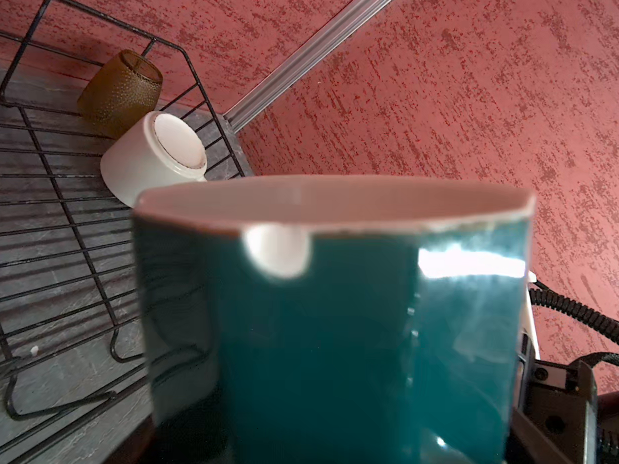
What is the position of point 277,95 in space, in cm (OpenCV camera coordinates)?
(-6.8, -27.8, 72.5)

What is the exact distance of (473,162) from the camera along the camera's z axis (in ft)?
1.955

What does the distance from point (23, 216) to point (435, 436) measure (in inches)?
15.63

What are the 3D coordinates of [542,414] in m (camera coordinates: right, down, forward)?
(0.100, 0.073, 0.143)

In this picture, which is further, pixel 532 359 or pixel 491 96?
pixel 491 96

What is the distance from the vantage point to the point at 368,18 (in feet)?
2.062

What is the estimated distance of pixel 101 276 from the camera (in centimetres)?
36.4

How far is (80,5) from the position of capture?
33.7 cm

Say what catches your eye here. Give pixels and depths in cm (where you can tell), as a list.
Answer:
- amber glass (121, 84)
- upturned white mug (153, 159): 35.8 cm

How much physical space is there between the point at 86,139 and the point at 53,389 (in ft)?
0.854

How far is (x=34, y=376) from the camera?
0.288 metres

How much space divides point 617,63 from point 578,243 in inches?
10.80

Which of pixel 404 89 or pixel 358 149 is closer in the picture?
pixel 404 89

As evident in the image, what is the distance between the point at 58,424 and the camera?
11.32 inches

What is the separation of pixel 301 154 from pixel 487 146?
36.7cm

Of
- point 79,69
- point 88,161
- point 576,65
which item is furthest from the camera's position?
point 576,65

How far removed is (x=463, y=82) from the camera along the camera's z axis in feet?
1.915

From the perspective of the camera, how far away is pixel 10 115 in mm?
359
